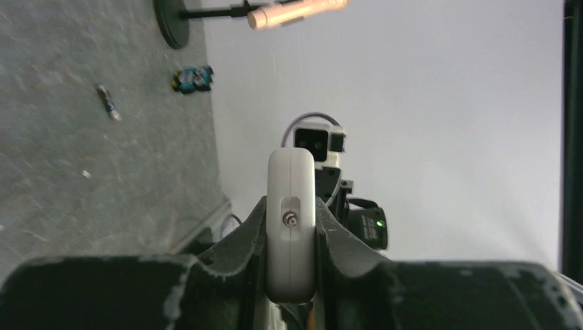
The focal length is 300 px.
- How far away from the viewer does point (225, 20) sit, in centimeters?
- It's 78.4 cm away.
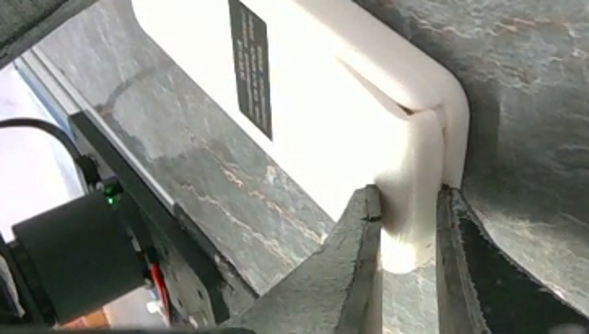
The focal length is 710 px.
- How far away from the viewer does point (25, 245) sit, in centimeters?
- It's 39.9 cm away.
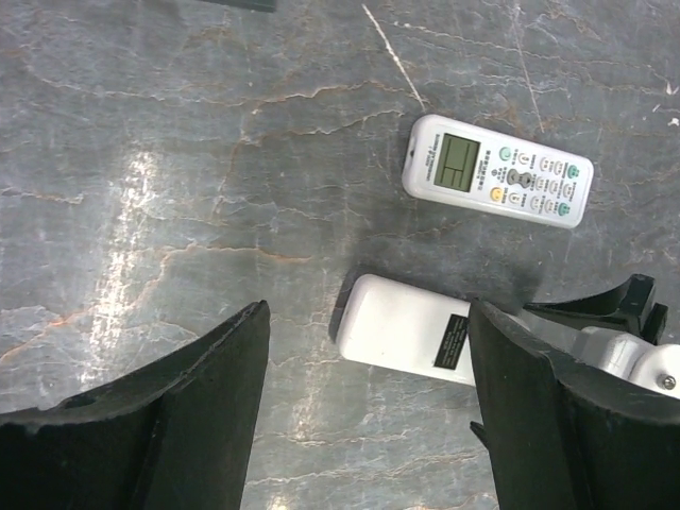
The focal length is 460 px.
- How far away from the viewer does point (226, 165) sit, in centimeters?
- It's 25.9 cm away.
